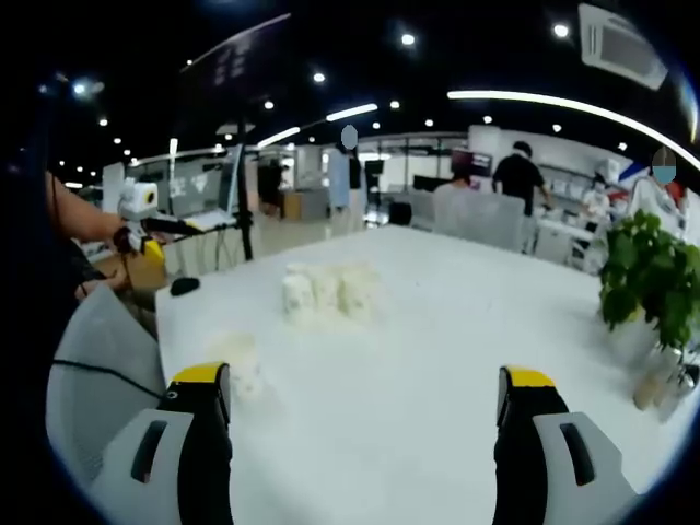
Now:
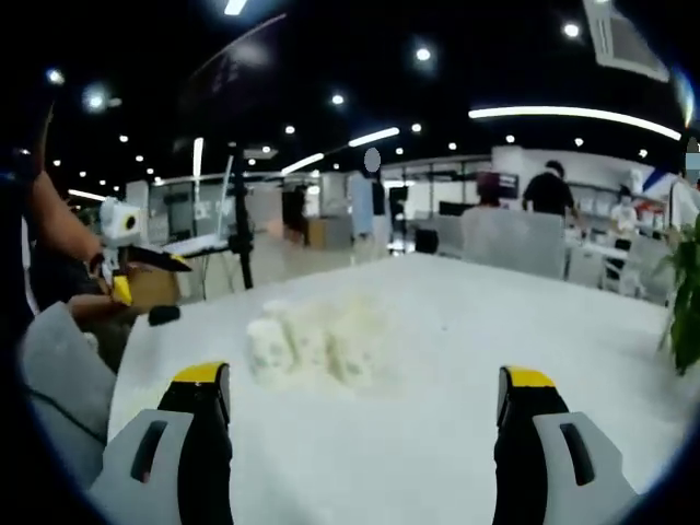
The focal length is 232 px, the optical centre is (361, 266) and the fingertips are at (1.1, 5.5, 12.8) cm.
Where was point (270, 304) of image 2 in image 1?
[291, 266]
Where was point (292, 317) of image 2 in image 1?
[312, 274]
